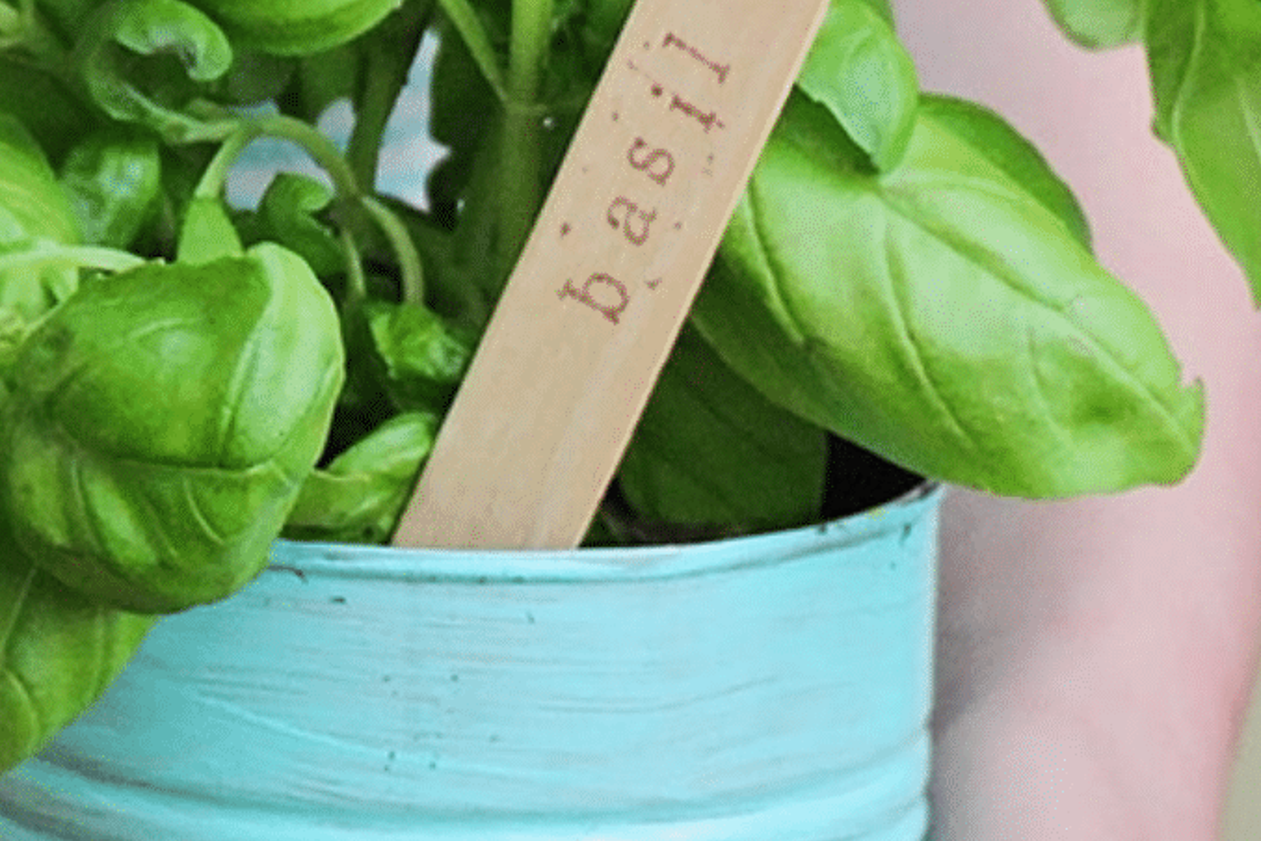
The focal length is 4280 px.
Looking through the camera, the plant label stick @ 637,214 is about 436 mm away.
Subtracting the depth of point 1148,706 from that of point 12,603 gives -148 mm.
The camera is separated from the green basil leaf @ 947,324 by 440 mm.
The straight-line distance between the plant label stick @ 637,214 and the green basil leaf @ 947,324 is 34 mm.
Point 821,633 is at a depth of 455 mm.
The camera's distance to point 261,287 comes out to 412 mm.
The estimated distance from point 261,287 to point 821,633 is 80 mm.
